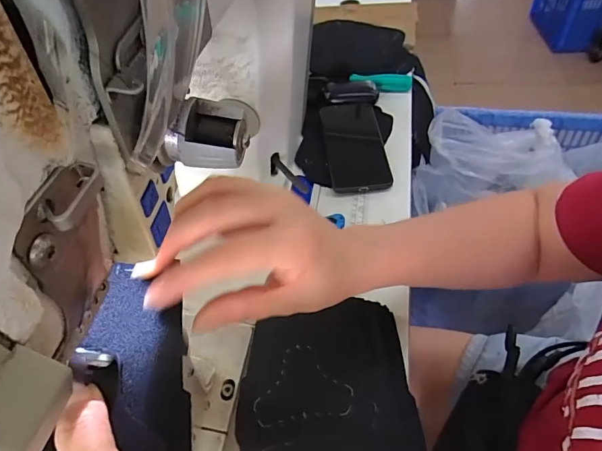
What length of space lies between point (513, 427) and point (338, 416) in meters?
0.21

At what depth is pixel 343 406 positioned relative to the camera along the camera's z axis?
33.4cm

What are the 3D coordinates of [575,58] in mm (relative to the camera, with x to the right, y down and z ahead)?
(1570, -958, 2320)

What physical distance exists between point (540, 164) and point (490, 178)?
7.5 cm

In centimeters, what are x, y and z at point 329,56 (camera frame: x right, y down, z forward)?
(4.9, -29.5, 71.1)

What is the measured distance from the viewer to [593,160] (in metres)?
0.84

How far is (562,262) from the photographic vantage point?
366 millimetres

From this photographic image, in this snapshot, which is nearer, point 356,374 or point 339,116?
point 356,374

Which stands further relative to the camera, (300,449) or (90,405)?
(300,449)

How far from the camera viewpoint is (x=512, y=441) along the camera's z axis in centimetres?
40.4

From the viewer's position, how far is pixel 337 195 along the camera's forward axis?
0.53 metres

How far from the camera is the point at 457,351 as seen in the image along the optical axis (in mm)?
559

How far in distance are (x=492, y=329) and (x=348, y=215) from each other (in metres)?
0.43

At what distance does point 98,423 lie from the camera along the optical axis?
0.19m

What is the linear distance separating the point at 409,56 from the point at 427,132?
0.20m

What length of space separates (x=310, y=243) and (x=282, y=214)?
2.4 cm

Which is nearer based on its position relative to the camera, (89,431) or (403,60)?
(89,431)

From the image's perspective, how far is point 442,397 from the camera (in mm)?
526

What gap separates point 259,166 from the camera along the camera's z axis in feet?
1.47

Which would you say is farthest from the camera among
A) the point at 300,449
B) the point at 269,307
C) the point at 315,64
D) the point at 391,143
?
the point at 315,64

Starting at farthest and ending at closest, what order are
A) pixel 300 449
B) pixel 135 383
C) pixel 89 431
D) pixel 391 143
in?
pixel 391 143
pixel 300 449
pixel 135 383
pixel 89 431

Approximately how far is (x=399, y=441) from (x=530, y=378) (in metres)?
0.22

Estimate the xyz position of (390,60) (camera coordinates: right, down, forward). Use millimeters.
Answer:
(158, -292, 719)
